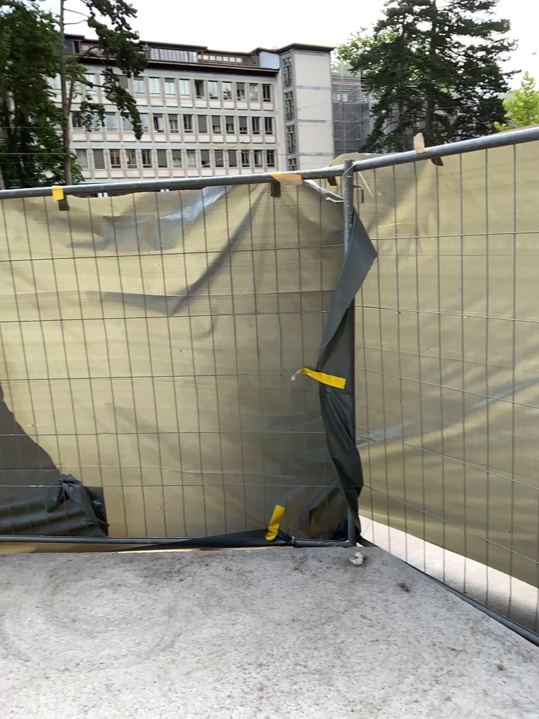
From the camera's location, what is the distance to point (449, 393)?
111 inches

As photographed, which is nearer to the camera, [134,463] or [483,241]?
[483,241]

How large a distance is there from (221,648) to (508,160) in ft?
6.54

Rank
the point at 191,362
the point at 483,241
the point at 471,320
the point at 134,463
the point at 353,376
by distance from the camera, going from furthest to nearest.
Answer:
the point at 134,463 > the point at 191,362 > the point at 353,376 > the point at 471,320 > the point at 483,241

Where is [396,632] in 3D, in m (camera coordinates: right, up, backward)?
(0.45, -0.99, -2.16)

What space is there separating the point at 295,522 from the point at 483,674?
1282mm

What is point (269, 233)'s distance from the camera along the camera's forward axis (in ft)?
8.74

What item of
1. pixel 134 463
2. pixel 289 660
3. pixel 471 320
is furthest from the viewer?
pixel 134 463

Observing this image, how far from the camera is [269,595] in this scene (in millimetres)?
2453

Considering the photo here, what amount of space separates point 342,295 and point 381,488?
1.17 metres

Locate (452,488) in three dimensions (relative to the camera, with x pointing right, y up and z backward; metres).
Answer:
(0.88, -0.64, -2.90)

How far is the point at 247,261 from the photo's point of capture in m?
2.72

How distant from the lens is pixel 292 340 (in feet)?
9.17

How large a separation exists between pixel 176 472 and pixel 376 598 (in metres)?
1.29

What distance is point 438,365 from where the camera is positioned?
9.29 feet

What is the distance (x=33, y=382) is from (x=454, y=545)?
2.35m

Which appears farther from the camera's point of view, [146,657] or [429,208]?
[429,208]

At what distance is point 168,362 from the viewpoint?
3.03 metres

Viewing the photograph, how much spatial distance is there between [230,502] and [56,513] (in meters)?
0.94

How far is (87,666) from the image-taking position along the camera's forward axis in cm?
215

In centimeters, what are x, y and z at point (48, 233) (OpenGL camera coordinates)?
(-107, 60, -287)

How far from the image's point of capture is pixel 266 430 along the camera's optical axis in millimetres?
3012

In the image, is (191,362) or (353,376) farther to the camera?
(191,362)
